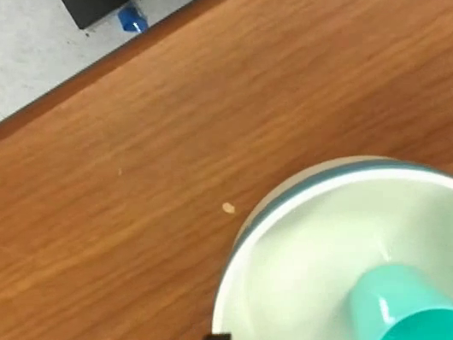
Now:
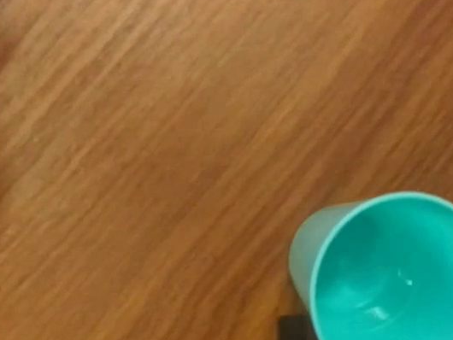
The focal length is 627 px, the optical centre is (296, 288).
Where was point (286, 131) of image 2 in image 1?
out of view
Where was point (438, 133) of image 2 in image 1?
out of view
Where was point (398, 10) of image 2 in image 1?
out of view
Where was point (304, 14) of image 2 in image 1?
out of view
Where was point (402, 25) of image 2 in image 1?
out of view
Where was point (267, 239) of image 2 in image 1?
out of view
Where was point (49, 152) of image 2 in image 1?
out of view
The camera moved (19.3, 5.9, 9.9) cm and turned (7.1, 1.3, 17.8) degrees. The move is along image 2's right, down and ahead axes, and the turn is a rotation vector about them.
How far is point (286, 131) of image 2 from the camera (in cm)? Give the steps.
Same point in image 1: out of view, so can't triangulate
Depth by eye ≈ 21.0 cm
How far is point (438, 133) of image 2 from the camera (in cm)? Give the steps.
Same point in image 1: out of view, so can't triangulate
Depth by eye ≈ 21.7 cm
